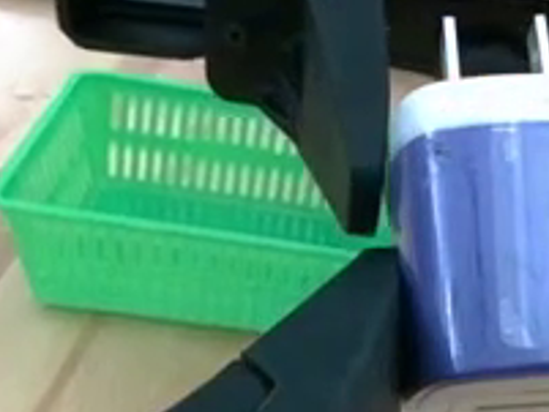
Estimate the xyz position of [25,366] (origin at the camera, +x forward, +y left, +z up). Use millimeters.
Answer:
(352, 88, -58)

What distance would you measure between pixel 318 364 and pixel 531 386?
2.9 cm

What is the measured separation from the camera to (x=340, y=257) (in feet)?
1.109

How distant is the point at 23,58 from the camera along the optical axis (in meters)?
0.543

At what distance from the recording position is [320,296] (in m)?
0.091

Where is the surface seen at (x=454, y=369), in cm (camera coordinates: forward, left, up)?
(9.1, -1.9, -1.7)

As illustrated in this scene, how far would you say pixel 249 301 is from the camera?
36.2 cm

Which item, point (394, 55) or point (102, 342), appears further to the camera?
point (102, 342)

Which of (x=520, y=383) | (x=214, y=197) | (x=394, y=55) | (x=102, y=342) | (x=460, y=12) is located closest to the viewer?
(x=520, y=383)

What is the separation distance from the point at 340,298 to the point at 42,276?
0.290 m

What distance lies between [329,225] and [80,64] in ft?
0.650

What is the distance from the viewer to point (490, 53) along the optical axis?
18.9cm

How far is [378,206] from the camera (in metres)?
0.111

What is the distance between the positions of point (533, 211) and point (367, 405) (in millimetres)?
29

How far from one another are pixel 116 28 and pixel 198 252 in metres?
0.160

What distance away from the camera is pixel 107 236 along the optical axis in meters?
0.345

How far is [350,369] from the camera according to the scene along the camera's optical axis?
0.241ft

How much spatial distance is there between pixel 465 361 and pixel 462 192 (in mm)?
18

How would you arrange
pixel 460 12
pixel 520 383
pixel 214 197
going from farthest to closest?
pixel 214 197, pixel 460 12, pixel 520 383

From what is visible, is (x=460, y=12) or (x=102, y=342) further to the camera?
(x=102, y=342)

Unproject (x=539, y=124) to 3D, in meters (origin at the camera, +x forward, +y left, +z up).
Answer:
(0.095, -0.030, 0.009)

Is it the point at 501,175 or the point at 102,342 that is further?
the point at 102,342

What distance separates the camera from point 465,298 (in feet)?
0.302
